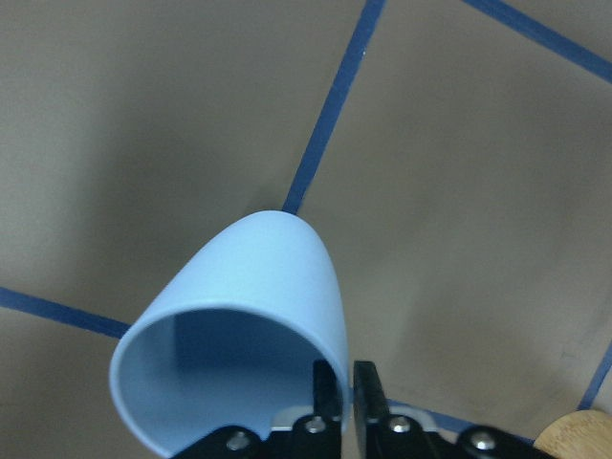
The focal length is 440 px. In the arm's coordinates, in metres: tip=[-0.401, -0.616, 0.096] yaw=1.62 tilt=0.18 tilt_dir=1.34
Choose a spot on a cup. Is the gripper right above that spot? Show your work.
Cup: pixel (222, 351)
Spot straight below the gripper: (320, 342)
Offset right in the image: about -0.044 m
Offset up in the image: about -0.006 m
Image right, in the arm's axes = (cos(yaw), sin(yaw)) = (cos(1.62), sin(1.62)) = (-0.049, 0.999)
Image up, in the arm's axes = (-sin(yaw), cos(yaw)) = (-0.999, -0.049)
Move = offset right * image right + offset up * image up = -0.044 * (-0.049, 0.999) + (-0.006) * (-0.999, -0.049) = (0.008, -0.044) m
New position = tip + move = (-0.401, -0.616) + (0.008, -0.044) = (-0.393, -0.660) m
Length of the move = sqrt(0.008^2 + (-0.044)^2) = 0.045 m
Lined up (within 0.02 m)? 0.045 >= 0.02, so no
